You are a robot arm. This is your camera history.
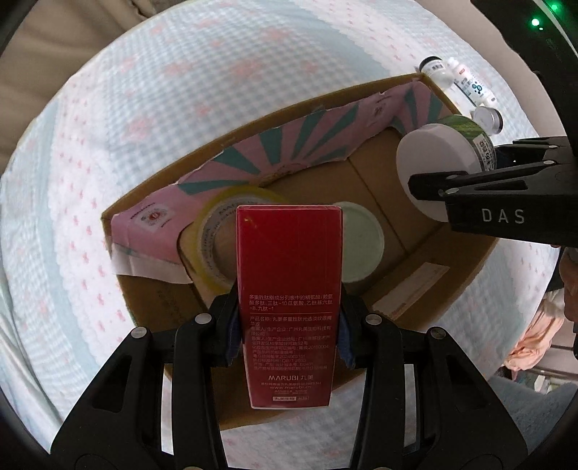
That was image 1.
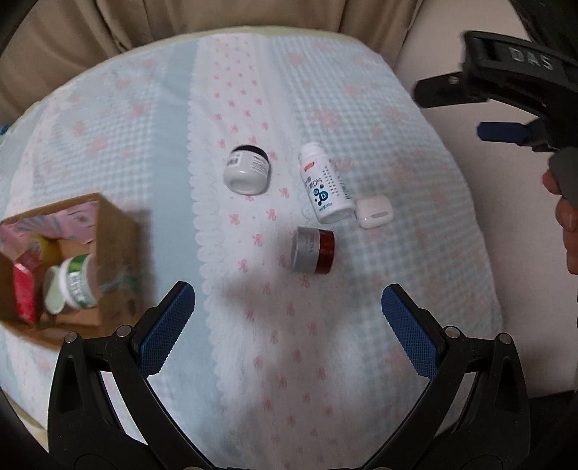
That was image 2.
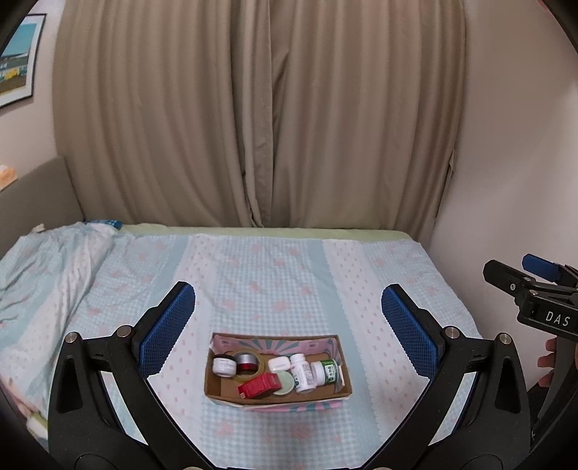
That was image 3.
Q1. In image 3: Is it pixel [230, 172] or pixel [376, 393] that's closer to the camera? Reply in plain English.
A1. Measured from the camera, the closer of pixel [230, 172] and pixel [376, 393] is pixel [376, 393].

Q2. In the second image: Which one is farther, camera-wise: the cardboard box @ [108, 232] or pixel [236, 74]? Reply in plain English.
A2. Seen from the camera, of the cardboard box @ [108, 232] and pixel [236, 74] the further one is pixel [236, 74].

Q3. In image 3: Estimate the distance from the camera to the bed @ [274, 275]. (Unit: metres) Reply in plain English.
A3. From the lens, the bed @ [274, 275] is about 0.791 m away.

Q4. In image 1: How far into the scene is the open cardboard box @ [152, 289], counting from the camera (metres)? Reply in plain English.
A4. The scene depth at the open cardboard box @ [152, 289] is 0.137 m.

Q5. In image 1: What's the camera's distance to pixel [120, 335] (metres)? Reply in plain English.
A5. The distance from the camera to pixel [120, 335] is 0.176 m.

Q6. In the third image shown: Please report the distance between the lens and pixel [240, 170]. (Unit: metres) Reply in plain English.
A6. The range from the camera to pixel [240, 170] is 0.793 m.

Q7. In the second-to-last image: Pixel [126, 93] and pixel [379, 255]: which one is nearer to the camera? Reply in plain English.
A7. For pixel [126, 93] versus pixel [379, 255], closer to the camera is pixel [379, 255].

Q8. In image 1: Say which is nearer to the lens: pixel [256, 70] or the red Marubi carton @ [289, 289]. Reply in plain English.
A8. Of the red Marubi carton @ [289, 289] and pixel [256, 70], the one nearer the lens is the red Marubi carton @ [289, 289].

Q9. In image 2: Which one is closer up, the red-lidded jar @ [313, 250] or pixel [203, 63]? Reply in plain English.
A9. Measured from the camera, the closer of the red-lidded jar @ [313, 250] and pixel [203, 63] is the red-lidded jar @ [313, 250].

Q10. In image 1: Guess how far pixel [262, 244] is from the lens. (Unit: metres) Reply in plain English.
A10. Along the camera's viewing axis, pixel [262, 244] is 0.087 m out.

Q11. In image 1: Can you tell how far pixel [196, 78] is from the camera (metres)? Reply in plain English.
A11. Along the camera's viewing axis, pixel [196, 78] is 0.240 m out.

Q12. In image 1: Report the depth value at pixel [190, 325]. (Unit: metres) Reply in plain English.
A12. Seen from the camera, pixel [190, 325] lies at a depth of 0.071 m.

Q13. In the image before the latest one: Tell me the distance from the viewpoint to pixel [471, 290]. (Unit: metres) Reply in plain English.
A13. The distance from the camera to pixel [471, 290] comes out to 0.293 m.

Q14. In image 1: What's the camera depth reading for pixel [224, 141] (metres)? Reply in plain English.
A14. Pixel [224, 141] lies at roughly 0.137 m from the camera.

